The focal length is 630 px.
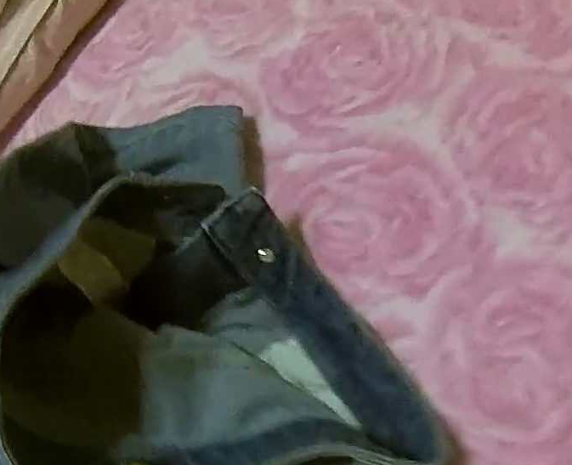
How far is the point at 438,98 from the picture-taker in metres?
0.39

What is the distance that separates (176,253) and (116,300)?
45mm

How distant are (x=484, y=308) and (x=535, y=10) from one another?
210 mm

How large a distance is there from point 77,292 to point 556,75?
314 mm

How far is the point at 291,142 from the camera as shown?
43.3 centimetres

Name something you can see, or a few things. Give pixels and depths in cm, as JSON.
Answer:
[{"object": "open waistband", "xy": [184, 346], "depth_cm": 34.5}]

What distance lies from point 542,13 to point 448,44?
0.07m

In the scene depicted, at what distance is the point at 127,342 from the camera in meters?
0.34

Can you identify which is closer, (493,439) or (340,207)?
(493,439)

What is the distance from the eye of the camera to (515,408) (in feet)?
0.98

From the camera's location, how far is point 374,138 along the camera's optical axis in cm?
40.4

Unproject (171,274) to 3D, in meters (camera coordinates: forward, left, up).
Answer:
(0.361, 0.066, -0.023)

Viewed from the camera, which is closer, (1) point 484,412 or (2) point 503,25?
(1) point 484,412

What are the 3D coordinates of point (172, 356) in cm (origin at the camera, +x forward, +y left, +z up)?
(34.2, 6.3, -6.8)

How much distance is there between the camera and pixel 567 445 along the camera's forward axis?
0.28 m

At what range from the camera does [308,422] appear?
12.78 inches

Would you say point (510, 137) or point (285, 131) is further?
point (285, 131)

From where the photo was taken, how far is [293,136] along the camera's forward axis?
17.11 inches
